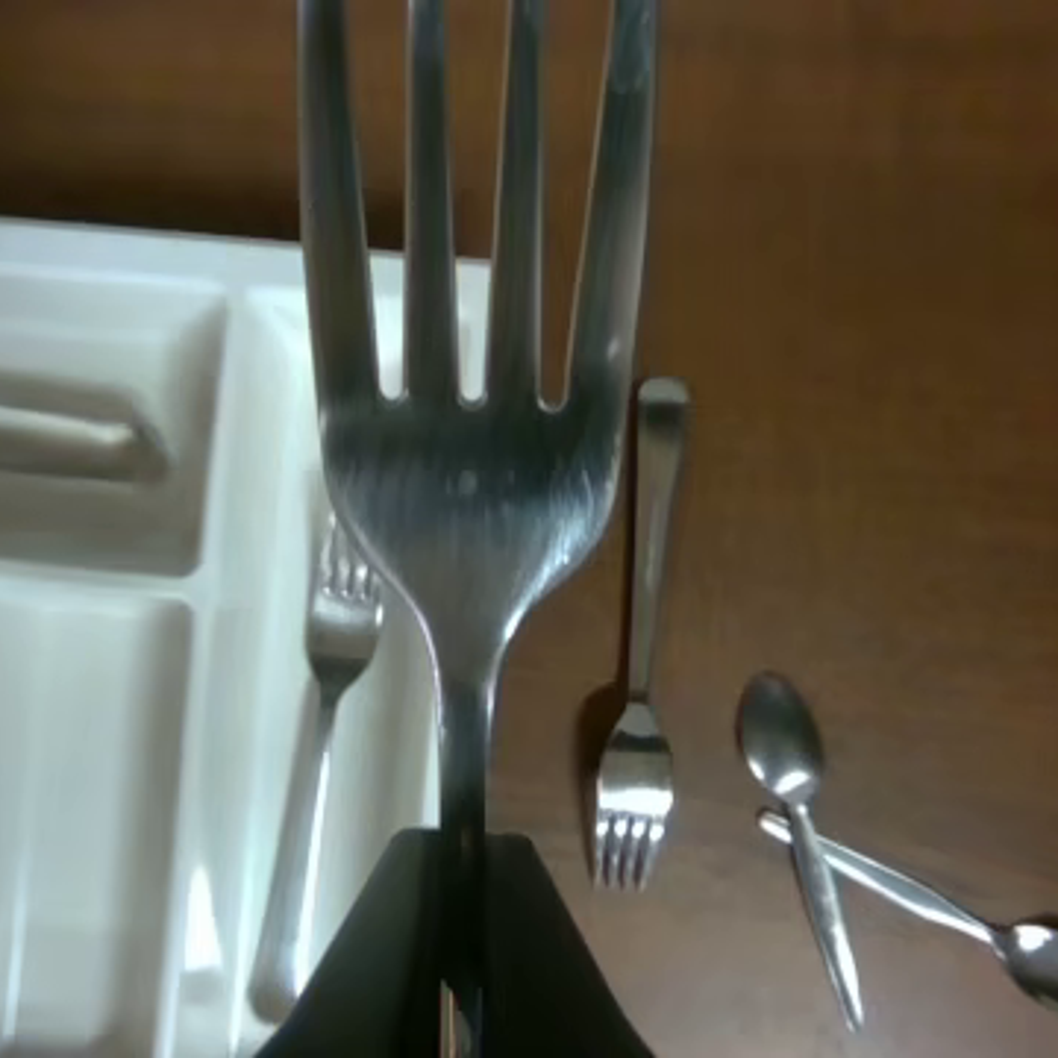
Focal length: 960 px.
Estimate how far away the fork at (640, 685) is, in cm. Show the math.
True span ≈ 18.7 cm
Opposite edges: (629, 886), (658, 381)
Span in pixels = √((658 - 629)² + (886 - 381)²) = 506 px
Distance = focal length × true span / span in pixels = 960 × 18.7 / 506 = 35.5 cm
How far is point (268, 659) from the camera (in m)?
0.351
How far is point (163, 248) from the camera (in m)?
0.310
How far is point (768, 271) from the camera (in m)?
0.358
